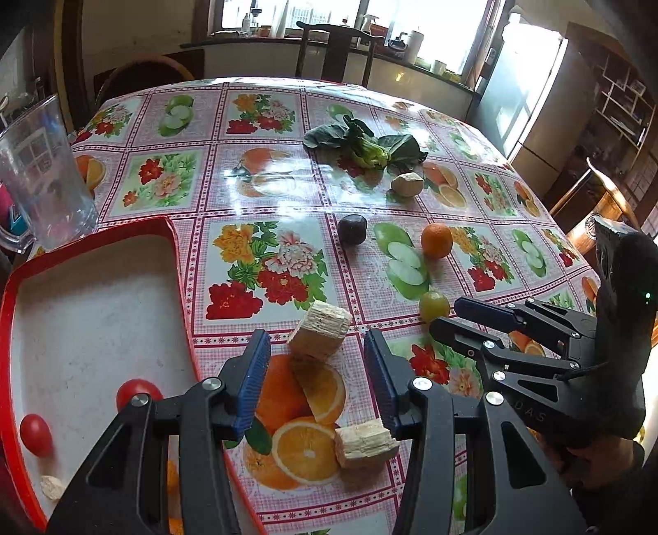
Operator: I need to know which of the point at x=345, y=394 and the point at x=130, y=403 is farther from the camera.
Robot: the point at x=345, y=394
Operator: What depth does the camera see the point at x=475, y=255 at? Roughly is fine.
Robot: 10 inches
Operator: Find the real distance, not the image one, between the point at x=130, y=403 and the point at x=475, y=255. Roughly is fine.
Robot: 13 inches
Operator: Tell me the distance between the camera and the point at x=330, y=364. Roughly is fine.
Robot: 6 inches
Operator: How far from the camera would you say the point at x=477, y=159 is? Roughly is fine.
Robot: 15 inches
